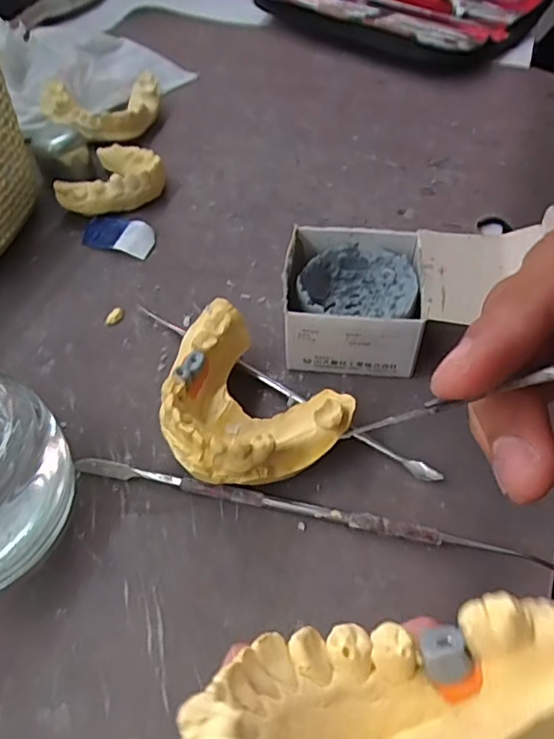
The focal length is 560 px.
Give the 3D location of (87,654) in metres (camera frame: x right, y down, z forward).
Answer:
(-0.059, 0.089, 0.175)

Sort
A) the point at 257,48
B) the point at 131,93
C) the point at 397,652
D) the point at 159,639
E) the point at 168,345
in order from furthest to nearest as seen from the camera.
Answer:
1. the point at 257,48
2. the point at 131,93
3. the point at 168,345
4. the point at 159,639
5. the point at 397,652

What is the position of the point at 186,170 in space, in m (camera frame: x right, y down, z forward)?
(-0.055, -0.120, 0.338)

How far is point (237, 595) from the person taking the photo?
18.5 centimetres

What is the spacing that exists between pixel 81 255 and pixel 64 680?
0.656 feet

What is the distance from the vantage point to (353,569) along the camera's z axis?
0.191m

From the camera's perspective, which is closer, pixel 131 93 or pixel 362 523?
pixel 362 523

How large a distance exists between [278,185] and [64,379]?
16.6 centimetres

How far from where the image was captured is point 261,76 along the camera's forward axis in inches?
15.50

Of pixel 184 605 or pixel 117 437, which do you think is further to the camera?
pixel 117 437

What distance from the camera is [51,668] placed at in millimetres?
173

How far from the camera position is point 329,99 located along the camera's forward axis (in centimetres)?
38.2

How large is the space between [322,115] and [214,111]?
0.238ft

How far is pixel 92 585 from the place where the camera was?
0.188 meters

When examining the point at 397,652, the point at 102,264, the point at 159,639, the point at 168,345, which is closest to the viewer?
the point at 397,652

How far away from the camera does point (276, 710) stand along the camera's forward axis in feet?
0.278

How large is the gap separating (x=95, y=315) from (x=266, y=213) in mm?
109

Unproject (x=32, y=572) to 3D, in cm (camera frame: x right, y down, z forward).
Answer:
(-8.3, 6.9, 19.1)

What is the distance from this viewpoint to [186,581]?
7.44 inches

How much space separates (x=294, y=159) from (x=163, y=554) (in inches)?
9.78

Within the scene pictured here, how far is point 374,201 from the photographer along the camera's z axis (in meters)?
0.313

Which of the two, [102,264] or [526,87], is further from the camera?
[526,87]

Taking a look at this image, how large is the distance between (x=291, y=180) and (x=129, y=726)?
27.6cm
